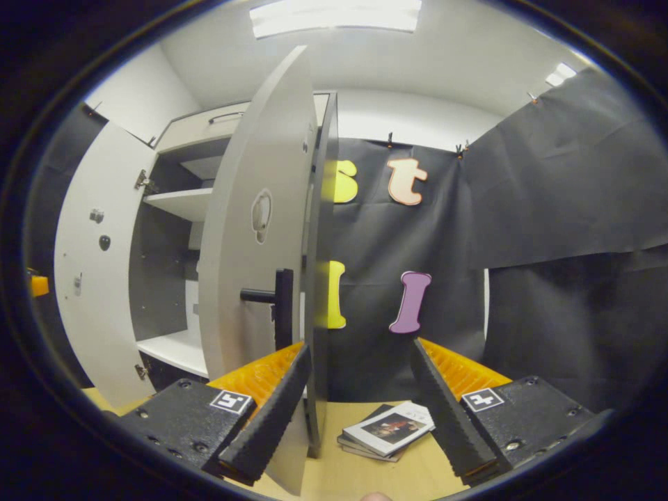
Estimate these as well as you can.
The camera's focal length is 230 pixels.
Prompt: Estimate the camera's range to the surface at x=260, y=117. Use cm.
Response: 14 centimeters

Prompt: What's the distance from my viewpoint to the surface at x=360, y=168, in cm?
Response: 101 centimeters

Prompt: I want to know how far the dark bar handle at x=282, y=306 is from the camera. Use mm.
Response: 135 millimeters

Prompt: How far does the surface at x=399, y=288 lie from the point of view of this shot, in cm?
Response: 92 centimeters

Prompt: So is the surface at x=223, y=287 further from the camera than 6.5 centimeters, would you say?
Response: yes

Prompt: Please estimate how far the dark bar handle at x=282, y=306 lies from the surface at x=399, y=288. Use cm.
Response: 86 centimeters

